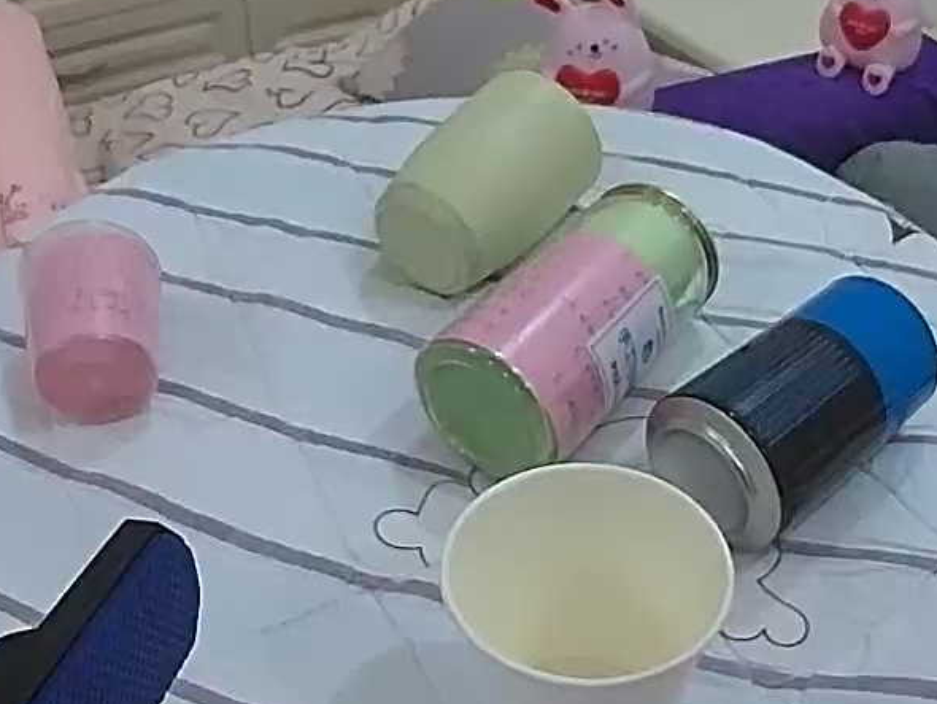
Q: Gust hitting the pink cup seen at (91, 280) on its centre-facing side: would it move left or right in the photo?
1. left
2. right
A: 1. left
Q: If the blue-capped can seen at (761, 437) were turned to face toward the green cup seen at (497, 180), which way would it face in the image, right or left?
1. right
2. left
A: 2. left
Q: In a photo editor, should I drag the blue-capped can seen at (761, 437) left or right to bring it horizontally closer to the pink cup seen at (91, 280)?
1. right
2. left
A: 2. left
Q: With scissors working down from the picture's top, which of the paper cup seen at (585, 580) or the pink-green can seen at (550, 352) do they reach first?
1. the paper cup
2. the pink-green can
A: 2. the pink-green can
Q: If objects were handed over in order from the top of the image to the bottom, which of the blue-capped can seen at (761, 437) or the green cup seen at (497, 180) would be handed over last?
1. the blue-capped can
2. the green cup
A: 1. the blue-capped can
